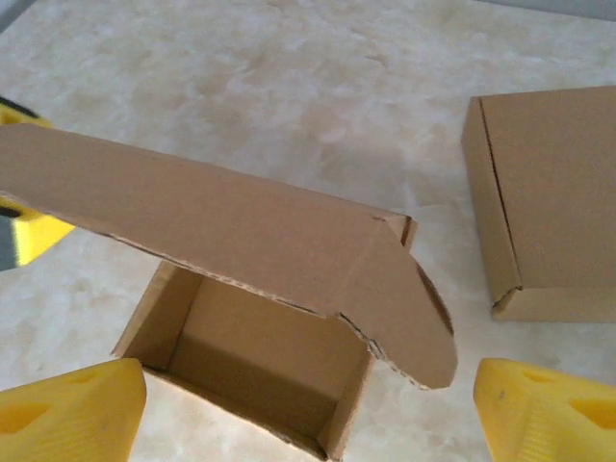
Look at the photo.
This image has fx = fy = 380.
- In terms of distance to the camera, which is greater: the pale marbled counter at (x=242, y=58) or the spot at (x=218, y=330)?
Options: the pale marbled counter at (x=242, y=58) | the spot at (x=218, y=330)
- the pale marbled counter at (x=242, y=58)
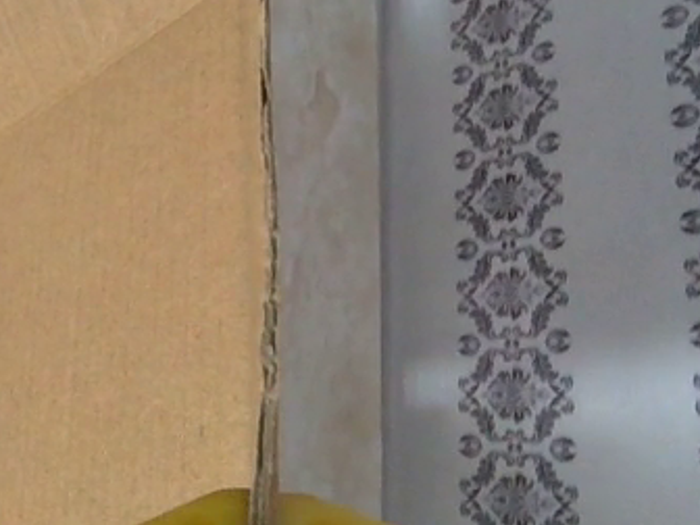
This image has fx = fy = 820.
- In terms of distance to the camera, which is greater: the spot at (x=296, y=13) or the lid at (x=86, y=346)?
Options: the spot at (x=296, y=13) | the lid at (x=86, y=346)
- the spot at (x=296, y=13)
